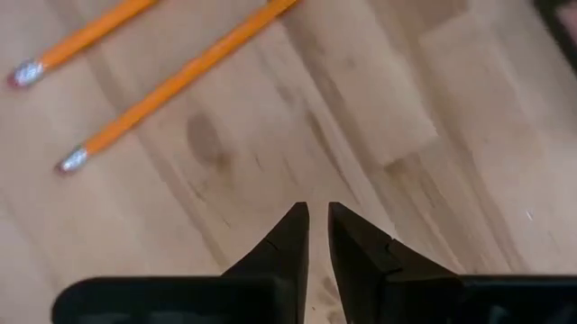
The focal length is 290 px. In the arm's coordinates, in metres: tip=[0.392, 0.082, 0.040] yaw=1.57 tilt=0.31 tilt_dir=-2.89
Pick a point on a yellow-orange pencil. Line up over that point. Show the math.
Yellow-orange pencil: at (32, 68)
Going straight down, the gripper lands at: (321, 192)
Offset right in the picture ≈ -0.147 m
Offset up in the picture ≈ 0.063 m
Picture right, in the arm's axes = (cos(yaw), sin(yaw)) = (cos(1.57), sin(1.57)) = (0.001, 1.000)
Picture up, in the arm's axes = (-sin(yaw), cos(yaw)) = (-1.000, 0.001)
Move = offset right × picture right + offset up × picture up = -0.147 × (0.001, 1.000) + 0.063 × (-1.000, 0.001) = (-0.063, -0.147) m
Goal = tip + move = (0.392, 0.082) + (-0.063, -0.147) = (0.329, -0.065) m
Length of the move = √((-0.063)² + (-0.147)²) = 0.160 m
Lined up before the move (within 0.02 m)? 0.160 ≥ 0.02, so no
